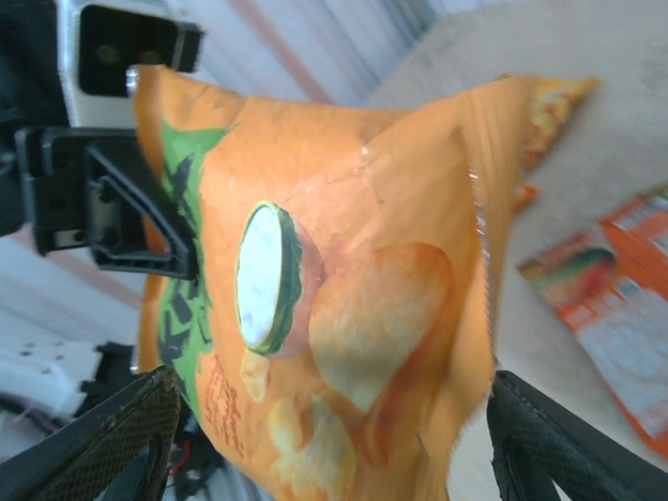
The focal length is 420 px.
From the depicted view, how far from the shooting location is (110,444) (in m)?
0.066

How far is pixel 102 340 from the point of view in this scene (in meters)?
0.785

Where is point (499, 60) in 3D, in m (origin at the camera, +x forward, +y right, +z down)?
(0.594, 0.235, -0.270)

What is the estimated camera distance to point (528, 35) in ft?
1.923

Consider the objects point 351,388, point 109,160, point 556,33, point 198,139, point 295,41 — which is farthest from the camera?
point 295,41

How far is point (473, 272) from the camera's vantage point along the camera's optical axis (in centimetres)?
9.1

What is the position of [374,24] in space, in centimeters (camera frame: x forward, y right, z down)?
(81.5, 7.8, -44.1)

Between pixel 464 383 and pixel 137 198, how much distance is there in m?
0.153

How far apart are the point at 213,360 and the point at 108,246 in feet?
0.322

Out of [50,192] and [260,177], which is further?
[50,192]

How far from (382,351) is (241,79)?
741 mm

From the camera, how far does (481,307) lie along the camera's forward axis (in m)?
0.089

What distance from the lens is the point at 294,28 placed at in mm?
751

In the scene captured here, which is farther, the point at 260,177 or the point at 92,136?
the point at 92,136

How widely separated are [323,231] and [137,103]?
0.422ft

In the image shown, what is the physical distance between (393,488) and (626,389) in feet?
0.755

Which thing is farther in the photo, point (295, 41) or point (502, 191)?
point (295, 41)

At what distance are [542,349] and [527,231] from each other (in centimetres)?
12.0

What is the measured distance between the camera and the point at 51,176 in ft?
0.618

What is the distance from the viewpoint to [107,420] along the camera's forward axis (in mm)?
67

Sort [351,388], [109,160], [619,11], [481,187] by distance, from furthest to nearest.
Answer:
1. [619,11]
2. [109,160]
3. [351,388]
4. [481,187]

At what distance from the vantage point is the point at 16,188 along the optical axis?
26.6 cm

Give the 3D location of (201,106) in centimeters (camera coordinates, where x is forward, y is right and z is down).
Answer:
(14.8, -4.7, -5.1)
